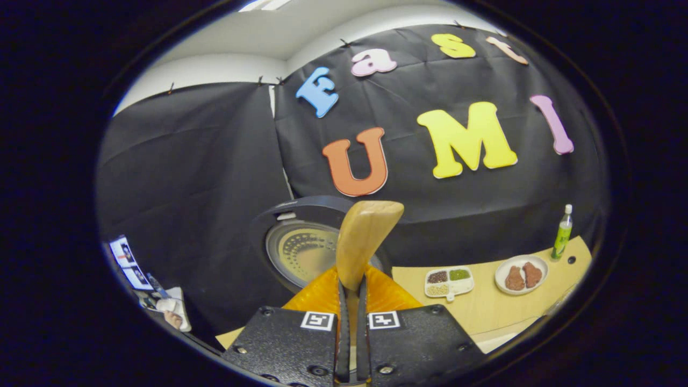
### Pick the nearer of the spot at 240,219 and the spot at 420,160. Tell me briefly.
The spot at 420,160 is closer.

### Pick the nearer of the spot at 404,180 and the spot at 251,106. Tell me briefly.
The spot at 404,180 is closer.

### Pick the nearer of the spot at 229,112 and the spot at 342,269. Tell me briefly.
The spot at 342,269 is closer.

